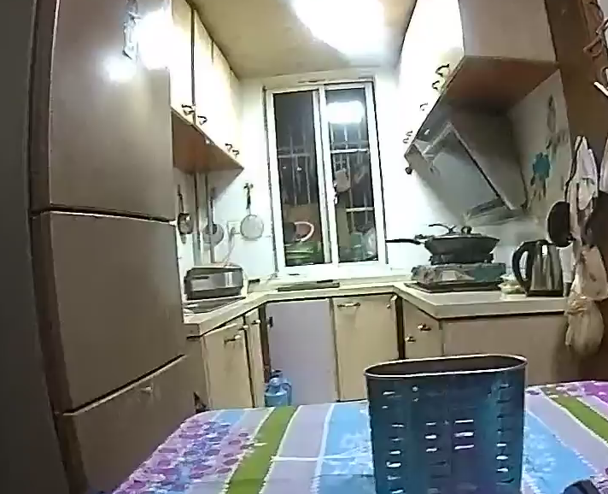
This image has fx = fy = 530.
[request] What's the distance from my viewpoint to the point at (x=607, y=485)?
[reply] 0.42 m
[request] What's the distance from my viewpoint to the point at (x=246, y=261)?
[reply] 3.64 m
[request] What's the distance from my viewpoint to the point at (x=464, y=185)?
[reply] 2.70 m
